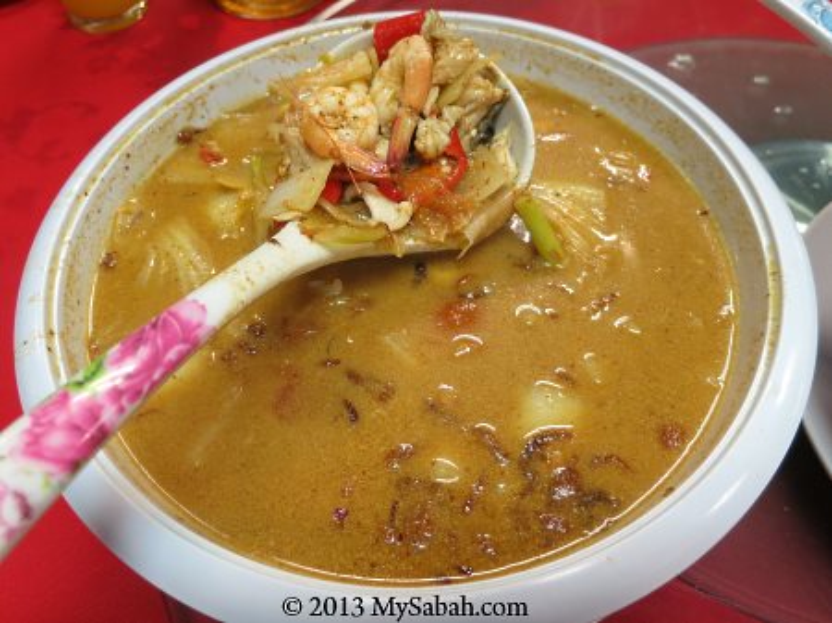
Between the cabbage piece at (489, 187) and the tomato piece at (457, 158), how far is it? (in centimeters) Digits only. 1.4
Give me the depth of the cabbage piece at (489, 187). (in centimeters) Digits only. 38.8
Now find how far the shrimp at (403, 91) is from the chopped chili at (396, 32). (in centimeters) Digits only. 3.3
